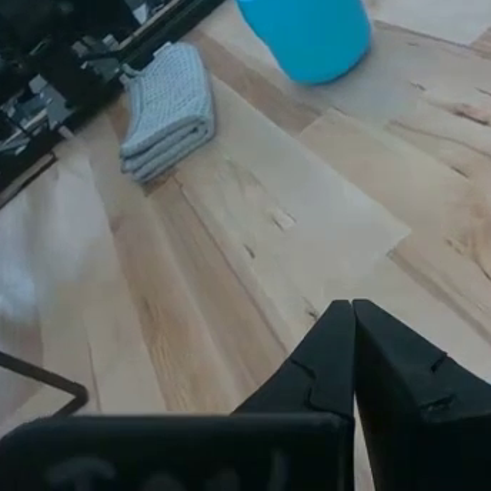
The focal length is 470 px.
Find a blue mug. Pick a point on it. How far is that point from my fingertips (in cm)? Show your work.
Where the fingertips would meet: at (349, 316), depth ~ 10.9 cm
Blue mug: at (306, 23), depth ~ 34.2 cm
Forward = object depth - fingertip depth = 34.2 - 10.9 = 23.3 cm
Right of the fingertips ~ -0.9 cm
Down from the fingertips ~ -17.7 cm
Distance = sqrt(forward**2 + right**2 + down**2) = sqrt(23.3**2 + (-0.9)**2 + (-17.7)**2) = 29.3 cm
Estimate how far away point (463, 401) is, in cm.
6.1
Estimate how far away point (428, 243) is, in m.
0.253
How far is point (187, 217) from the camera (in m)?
0.379
